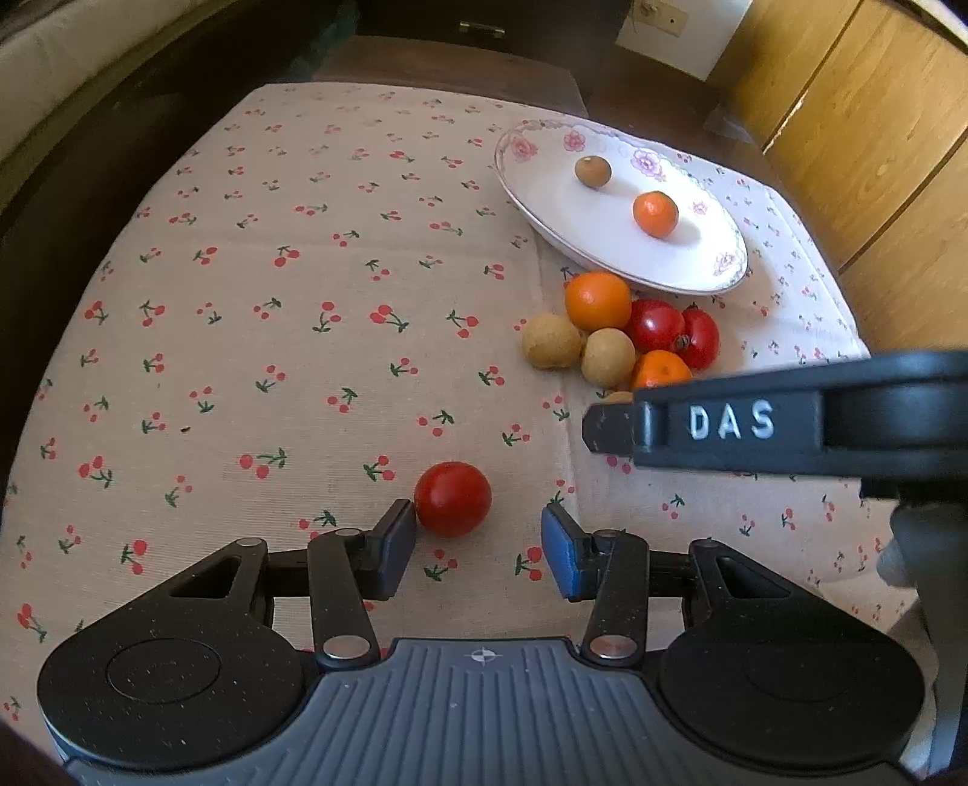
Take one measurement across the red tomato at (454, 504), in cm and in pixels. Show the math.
True size ~ 2.8 cm
Edge pixels: (442, 462), (464, 535)
Size in the image = sqrt((464 - 442)**2 + (535 - 462)**2) = 76 px
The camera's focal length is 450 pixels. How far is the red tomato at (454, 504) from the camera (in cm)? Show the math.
Depth = focal length * true size / size in the image = 450 * 2.8 / 76 = 16.6 cm
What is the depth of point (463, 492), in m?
0.157
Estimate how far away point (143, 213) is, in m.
0.203
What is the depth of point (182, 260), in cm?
19.6
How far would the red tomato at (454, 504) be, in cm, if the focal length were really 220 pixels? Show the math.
Depth = focal length * true size / size in the image = 220 * 2.8 / 76 = 8.1 cm
